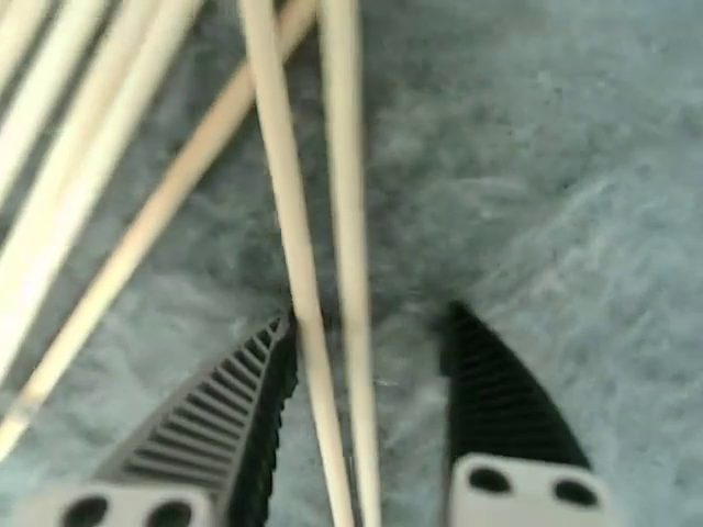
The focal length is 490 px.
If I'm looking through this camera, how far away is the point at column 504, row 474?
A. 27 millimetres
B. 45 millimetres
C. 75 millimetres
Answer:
C.
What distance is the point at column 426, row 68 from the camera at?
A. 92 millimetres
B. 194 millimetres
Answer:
A.
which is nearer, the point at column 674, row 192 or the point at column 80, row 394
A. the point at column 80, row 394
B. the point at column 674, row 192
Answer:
B.
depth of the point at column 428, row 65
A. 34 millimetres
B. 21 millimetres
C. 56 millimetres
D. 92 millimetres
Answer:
D.
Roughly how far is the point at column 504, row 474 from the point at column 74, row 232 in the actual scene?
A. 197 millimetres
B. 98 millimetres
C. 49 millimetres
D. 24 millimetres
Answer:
B.
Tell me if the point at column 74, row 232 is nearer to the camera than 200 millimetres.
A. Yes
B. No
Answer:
A.
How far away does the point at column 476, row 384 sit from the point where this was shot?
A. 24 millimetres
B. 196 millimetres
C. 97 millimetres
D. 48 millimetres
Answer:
C.
